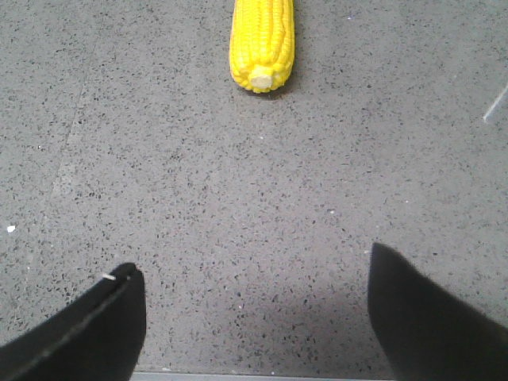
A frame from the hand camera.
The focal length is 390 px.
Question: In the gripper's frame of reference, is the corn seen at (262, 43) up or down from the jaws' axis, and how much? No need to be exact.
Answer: 6 cm up

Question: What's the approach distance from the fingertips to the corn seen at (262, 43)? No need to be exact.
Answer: 21 cm

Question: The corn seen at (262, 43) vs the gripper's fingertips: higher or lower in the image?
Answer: Higher

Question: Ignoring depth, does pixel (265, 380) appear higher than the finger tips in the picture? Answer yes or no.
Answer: No

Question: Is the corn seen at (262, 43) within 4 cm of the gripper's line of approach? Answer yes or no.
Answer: No

